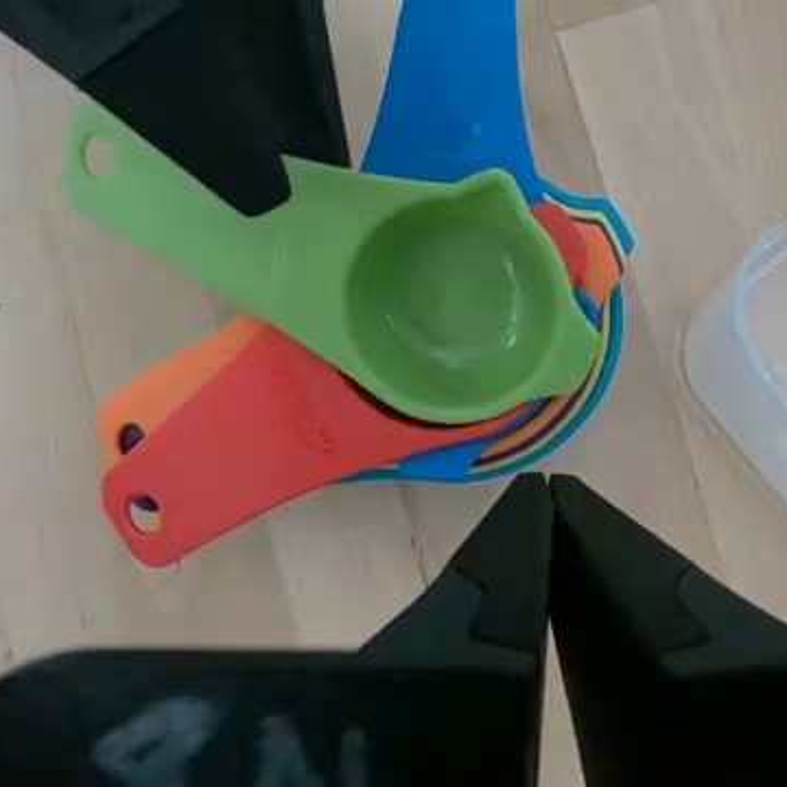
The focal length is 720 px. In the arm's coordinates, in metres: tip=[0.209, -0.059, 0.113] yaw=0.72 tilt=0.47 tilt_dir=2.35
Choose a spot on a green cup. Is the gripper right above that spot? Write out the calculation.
Green cup: at (447, 285)
Going straight down, the gripper lands at: (524, 492)
Error right in the image ~ -0.018 m
Error up in the image ~ 0.044 m
Image right, in the arm's axes = (cos(yaw), sin(yaw)) = (cos(0.72), sin(0.72)) = (0.752, 0.659)
Image up, in the arm's axes = (-sin(yaw), cos(yaw)) = (-0.659, 0.752)
Move = error right * image right + error up * image up = -0.018 * (0.752, 0.659) + 0.044 * (-0.659, 0.752) = (-0.043, 0.021) m
New position = tip + move = (0.209, -0.059) + (-0.043, 0.021) = (0.166, -0.038) m
Length of the move = sqrt((-0.043)**2 + 0.021**2) = 0.048 m
Lined up (within 0.02 m)? 0.048 >= 0.02, so no
